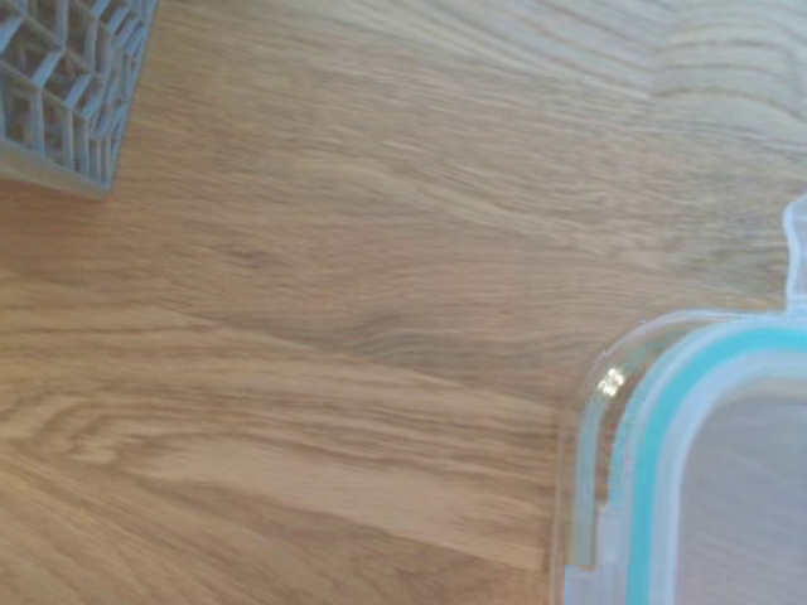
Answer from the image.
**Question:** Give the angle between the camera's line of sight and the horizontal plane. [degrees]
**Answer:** 87

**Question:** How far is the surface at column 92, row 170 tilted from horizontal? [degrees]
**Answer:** 88

